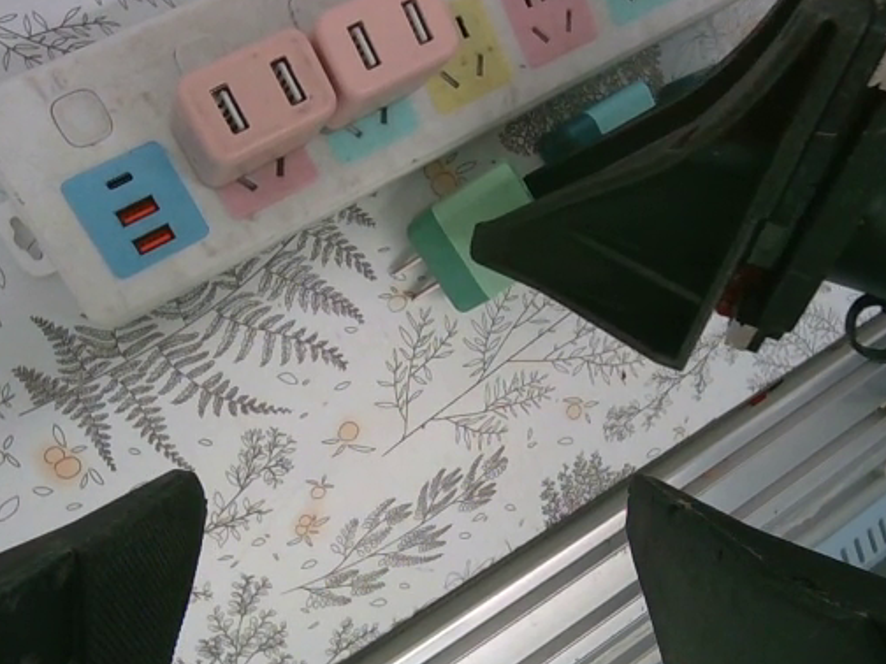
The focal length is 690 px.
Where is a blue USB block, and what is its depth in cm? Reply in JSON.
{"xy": [137, 213], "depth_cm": 22.0}
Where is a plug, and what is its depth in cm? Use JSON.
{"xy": [391, 37], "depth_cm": 19.4}
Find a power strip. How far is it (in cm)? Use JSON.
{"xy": [51, 127], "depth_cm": 20.8}
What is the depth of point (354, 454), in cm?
28.7
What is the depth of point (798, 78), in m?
0.160
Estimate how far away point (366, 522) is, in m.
0.293
